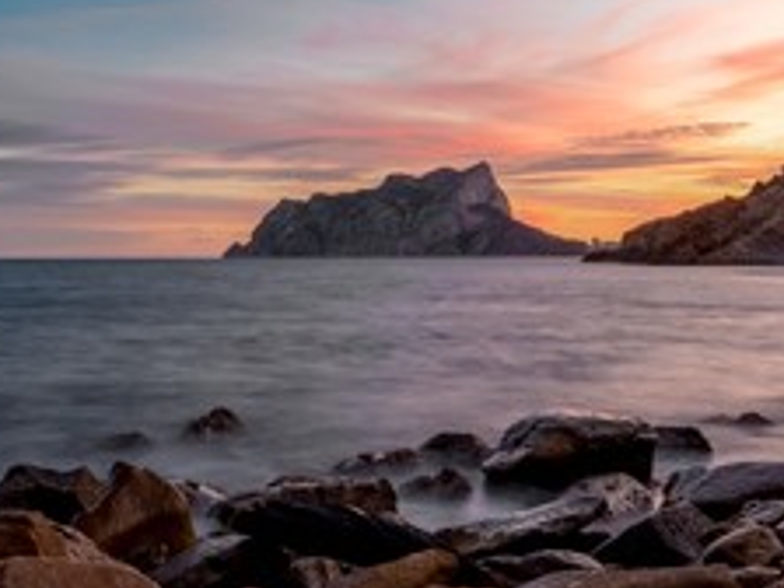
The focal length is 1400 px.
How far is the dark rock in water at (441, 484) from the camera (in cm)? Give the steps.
Opposite edges: (403, 483), (473, 488)
Real span: about 37.2 cm
Span in the image = sqrt((473 - 403)^2 + (488 - 483)^2) = 70 px
Distance from the camera = focal length * real span / span in the image = 1400 * 37.2 / 70 = 744.0 cm
